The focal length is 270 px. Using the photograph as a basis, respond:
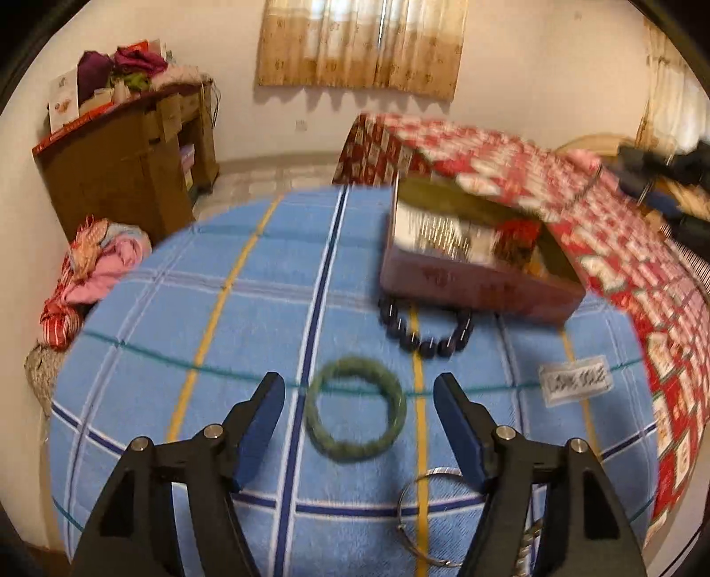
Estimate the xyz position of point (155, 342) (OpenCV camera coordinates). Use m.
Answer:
(-0.154, 0.028, 0.165)

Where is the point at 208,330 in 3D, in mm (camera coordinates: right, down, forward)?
(-112, 18, 183)

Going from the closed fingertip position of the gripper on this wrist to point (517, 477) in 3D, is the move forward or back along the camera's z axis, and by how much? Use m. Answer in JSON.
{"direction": "back", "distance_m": 0.078}

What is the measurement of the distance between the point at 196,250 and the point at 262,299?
10.0 cm

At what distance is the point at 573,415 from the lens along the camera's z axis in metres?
0.159

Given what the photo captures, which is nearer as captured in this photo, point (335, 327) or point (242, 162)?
point (335, 327)

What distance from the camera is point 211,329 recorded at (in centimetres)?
18.4

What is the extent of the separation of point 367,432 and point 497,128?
107.76 inches

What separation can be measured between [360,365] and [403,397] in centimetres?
3.6

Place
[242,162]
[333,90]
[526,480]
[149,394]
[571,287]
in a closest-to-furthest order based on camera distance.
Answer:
[526,480] → [149,394] → [571,287] → [333,90] → [242,162]

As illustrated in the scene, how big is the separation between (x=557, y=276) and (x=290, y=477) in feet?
1.037

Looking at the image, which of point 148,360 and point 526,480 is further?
point 148,360

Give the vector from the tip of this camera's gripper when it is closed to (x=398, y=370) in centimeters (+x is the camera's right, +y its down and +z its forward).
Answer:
(2.8, 0.9, 5.4)

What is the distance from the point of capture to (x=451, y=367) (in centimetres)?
18.9

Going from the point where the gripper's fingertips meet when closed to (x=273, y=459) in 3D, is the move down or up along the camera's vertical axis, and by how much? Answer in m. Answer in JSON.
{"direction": "down", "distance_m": 0.053}

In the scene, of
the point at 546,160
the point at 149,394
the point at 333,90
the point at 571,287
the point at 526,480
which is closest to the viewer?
the point at 526,480

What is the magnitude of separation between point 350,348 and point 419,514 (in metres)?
0.121

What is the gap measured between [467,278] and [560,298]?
0.318ft

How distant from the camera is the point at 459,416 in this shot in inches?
3.29

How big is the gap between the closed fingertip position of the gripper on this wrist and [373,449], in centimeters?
5.2

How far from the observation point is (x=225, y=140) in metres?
1.551

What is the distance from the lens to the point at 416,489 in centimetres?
13.0

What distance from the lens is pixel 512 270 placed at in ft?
0.621

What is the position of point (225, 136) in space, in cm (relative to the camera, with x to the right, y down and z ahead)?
(-95.7, -123.0, 152.7)

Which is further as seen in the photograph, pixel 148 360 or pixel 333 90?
pixel 333 90

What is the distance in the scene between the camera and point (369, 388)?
0.173 meters

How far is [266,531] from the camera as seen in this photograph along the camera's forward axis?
103 mm
